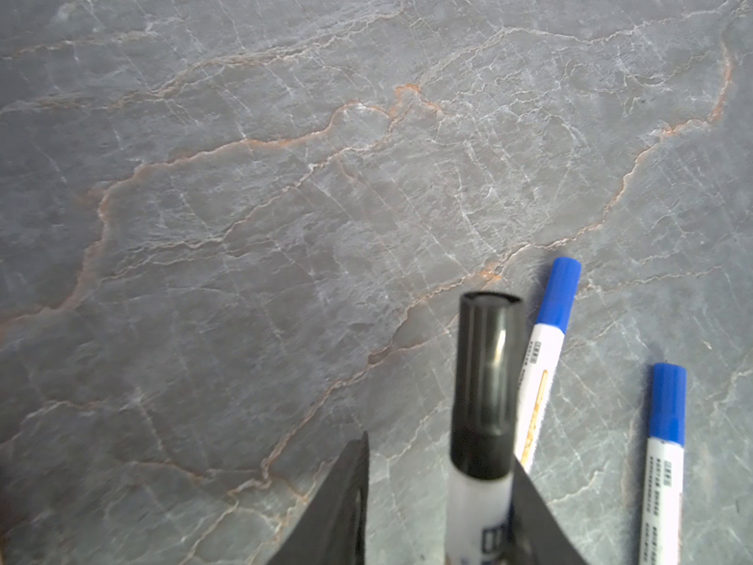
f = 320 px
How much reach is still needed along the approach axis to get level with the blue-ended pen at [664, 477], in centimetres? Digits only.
2.8
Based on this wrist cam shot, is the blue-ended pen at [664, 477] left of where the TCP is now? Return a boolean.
false
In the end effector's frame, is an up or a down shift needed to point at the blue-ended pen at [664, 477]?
down
